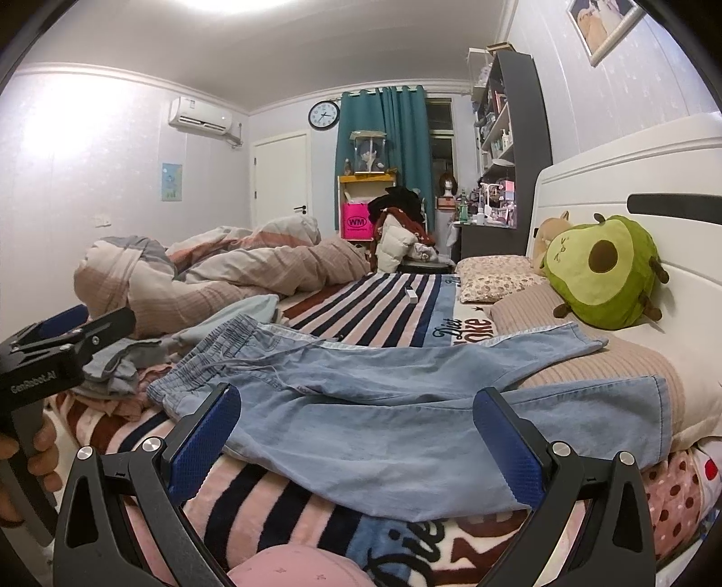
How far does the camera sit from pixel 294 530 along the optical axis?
0.706 ft

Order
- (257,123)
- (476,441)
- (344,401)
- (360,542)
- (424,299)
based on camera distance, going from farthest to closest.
1. (257,123)
2. (424,299)
3. (344,401)
4. (476,441)
5. (360,542)

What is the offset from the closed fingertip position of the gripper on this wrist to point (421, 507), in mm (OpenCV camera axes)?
(71, 179, 105)

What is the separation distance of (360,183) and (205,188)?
1.91 meters

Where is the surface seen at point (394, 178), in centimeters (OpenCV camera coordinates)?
(45.2, -142.5, 286.2)

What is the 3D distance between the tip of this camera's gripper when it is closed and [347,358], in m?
0.47

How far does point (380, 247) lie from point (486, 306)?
4.895 ft

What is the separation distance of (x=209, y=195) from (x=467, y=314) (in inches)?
130.72

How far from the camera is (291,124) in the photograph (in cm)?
318.4

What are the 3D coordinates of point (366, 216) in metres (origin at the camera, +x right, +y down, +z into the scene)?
(0.138, -0.985, 2.971)

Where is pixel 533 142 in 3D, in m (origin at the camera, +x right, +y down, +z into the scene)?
(1.069, -0.976, 1.188)

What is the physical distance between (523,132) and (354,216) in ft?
6.86

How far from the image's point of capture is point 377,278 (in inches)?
55.91

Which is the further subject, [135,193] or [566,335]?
[135,193]

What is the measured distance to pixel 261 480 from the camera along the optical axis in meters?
0.28

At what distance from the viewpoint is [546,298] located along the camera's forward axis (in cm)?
61.9

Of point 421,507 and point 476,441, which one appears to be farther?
point 476,441

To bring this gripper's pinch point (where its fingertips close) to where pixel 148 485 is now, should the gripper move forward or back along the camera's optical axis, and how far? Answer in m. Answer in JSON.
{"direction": "back", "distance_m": 0.081}

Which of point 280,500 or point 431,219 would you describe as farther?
point 431,219

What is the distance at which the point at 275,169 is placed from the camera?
345.5cm

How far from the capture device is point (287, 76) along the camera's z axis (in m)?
2.44

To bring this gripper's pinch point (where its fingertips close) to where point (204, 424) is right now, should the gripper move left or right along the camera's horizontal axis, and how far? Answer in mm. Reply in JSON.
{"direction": "left", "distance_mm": 55}

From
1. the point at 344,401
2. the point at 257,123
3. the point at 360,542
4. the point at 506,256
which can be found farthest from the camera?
the point at 257,123

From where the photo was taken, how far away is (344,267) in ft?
4.05

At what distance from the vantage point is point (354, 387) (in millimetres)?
440

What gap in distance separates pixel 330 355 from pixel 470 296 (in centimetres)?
60.5

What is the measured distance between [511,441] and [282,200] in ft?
12.91
